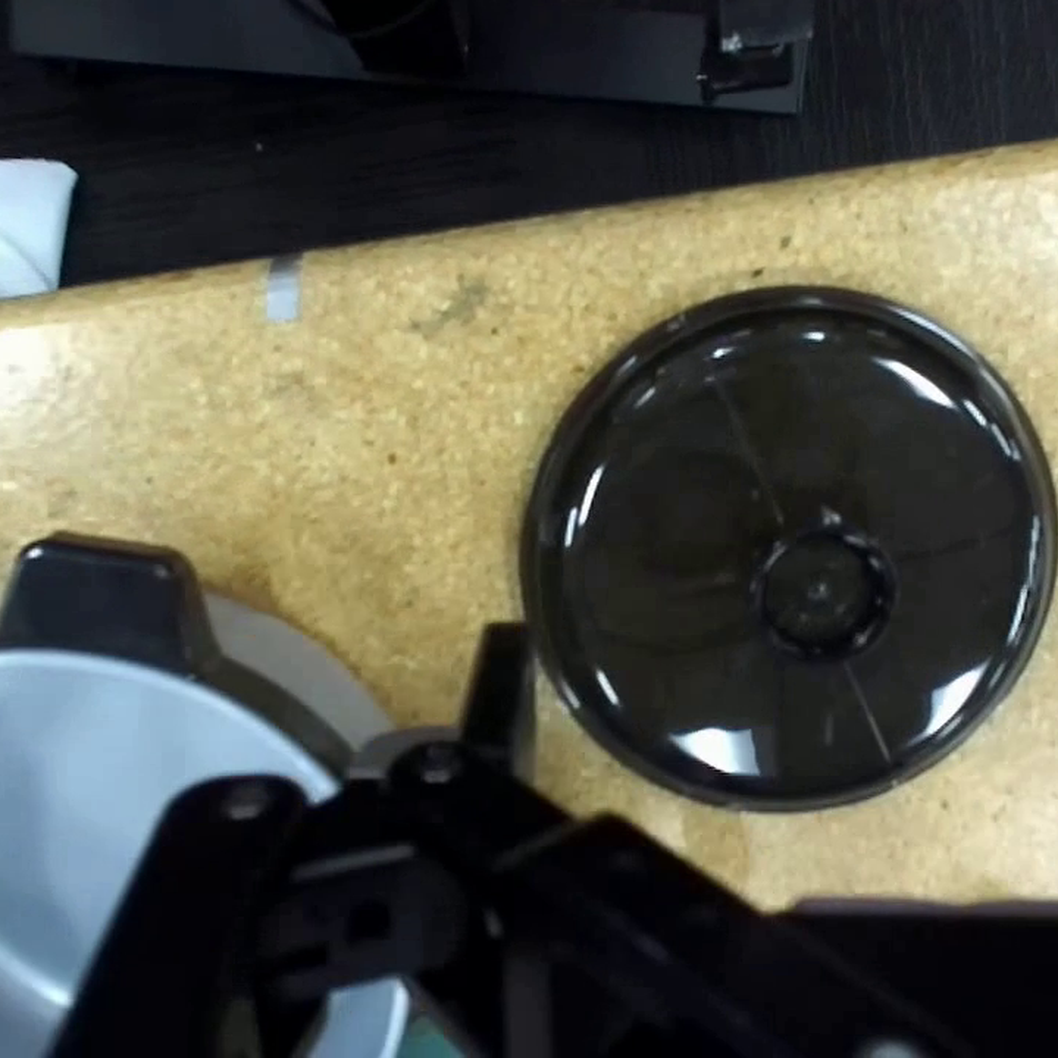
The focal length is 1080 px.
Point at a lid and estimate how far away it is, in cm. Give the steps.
Pixel: (789, 548)
Edges: (523, 548), (1054, 548)
Size in the image = 1054 − 523 = 531 px
Actual size ≈ 12.2 cm
Distance = focal length × actual size / size in the image = 1080 × 12.2 / 531 = 24.8 cm
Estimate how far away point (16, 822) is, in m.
0.250
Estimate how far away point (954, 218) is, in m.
0.240
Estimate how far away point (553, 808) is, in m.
0.108
